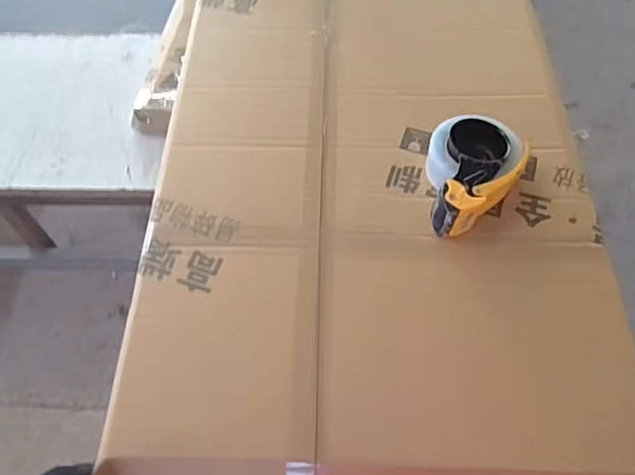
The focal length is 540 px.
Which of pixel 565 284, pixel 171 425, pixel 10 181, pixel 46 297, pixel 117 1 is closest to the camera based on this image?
pixel 171 425

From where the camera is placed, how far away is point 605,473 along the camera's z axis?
56.4 cm

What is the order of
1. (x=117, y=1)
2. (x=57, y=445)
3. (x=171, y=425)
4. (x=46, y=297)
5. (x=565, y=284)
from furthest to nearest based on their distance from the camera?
(x=46, y=297) → (x=57, y=445) → (x=117, y=1) → (x=565, y=284) → (x=171, y=425)

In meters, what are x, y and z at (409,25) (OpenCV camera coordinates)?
(0.152, -0.352, 0.894)

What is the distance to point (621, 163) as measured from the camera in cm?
182.5

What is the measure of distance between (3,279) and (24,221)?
491 mm

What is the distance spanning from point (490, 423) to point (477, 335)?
10.0cm

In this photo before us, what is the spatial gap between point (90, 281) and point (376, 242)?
115.5 centimetres

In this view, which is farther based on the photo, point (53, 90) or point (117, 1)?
point (117, 1)

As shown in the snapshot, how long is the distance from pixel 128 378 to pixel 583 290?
0.534 meters

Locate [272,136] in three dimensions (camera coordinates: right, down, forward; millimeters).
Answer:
(-64, -144, 768)

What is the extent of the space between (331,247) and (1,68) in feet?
2.619

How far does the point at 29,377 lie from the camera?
1.453 meters

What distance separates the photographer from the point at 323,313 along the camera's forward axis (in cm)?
62.7

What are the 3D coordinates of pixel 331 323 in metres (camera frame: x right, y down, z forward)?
(0.016, 0.100, 0.625)

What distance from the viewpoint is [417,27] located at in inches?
34.97

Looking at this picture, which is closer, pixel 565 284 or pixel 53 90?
pixel 565 284

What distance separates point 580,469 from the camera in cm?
57.4

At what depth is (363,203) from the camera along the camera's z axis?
0.707 meters

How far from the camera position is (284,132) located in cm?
77.1

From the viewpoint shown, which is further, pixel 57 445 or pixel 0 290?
pixel 0 290

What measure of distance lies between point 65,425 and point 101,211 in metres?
0.617

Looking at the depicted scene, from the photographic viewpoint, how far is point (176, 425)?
1.938 ft
